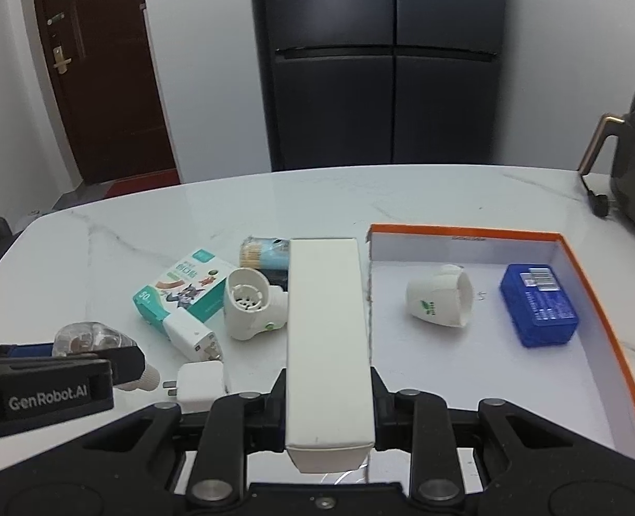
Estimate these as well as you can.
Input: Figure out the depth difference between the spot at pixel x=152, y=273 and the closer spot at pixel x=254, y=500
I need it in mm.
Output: 404
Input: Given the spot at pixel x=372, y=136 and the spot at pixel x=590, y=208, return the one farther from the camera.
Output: spot at pixel x=372, y=136
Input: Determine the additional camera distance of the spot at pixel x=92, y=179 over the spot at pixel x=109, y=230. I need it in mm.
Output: 1743
